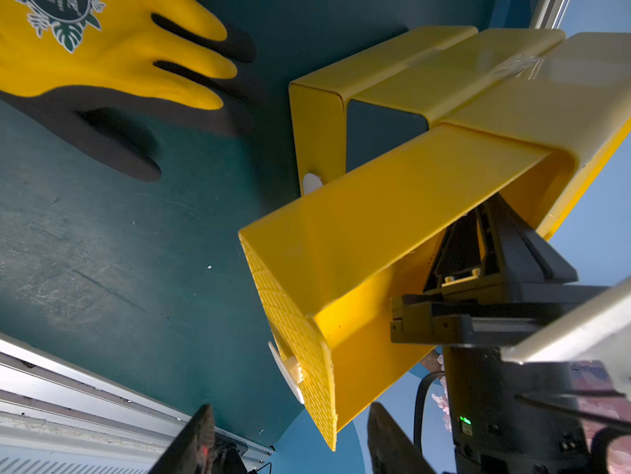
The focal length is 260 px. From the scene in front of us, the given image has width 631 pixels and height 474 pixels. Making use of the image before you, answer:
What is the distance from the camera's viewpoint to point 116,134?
173 mm

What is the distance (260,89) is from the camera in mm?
205

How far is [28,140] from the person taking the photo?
151 millimetres

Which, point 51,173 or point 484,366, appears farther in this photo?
point 51,173

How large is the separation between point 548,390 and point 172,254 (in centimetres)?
28.2

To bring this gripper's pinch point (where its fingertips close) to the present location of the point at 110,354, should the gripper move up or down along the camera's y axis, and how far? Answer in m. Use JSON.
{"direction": "down", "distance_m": 0.059}

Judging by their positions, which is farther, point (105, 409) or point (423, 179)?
point (105, 409)

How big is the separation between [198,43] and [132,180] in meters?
0.107

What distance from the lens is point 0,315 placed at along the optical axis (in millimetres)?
175

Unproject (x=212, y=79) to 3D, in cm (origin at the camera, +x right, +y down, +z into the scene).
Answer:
(-7.0, -9.8, 17.8)

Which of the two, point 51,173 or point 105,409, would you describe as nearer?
point 51,173

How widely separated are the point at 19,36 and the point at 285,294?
16.8 centimetres

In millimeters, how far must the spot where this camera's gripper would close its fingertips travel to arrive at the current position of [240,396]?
481

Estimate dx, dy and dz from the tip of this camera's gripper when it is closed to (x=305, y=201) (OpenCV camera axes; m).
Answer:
(0.003, -0.072, 0.039)

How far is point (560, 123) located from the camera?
14.7 centimetres

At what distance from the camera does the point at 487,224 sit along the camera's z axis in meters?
0.149

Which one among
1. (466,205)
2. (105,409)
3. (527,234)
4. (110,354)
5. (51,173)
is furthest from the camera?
(105,409)

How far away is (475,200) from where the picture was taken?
0.118 meters

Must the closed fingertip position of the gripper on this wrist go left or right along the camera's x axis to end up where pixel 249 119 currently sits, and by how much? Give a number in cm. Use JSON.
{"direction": "left", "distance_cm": 4.2}

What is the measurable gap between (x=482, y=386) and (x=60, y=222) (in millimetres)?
282

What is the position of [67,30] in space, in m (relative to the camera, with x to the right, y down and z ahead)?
(-0.125, -0.097, 0.127)

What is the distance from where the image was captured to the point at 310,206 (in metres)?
0.127

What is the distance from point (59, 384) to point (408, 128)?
0.376 metres

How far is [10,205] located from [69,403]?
8.39 inches

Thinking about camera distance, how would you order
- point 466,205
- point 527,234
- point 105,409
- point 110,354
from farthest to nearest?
point 105,409 → point 110,354 → point 527,234 → point 466,205

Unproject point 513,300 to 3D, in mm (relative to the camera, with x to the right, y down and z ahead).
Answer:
(85, 26, 121)

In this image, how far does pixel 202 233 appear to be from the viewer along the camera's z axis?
0.266 metres
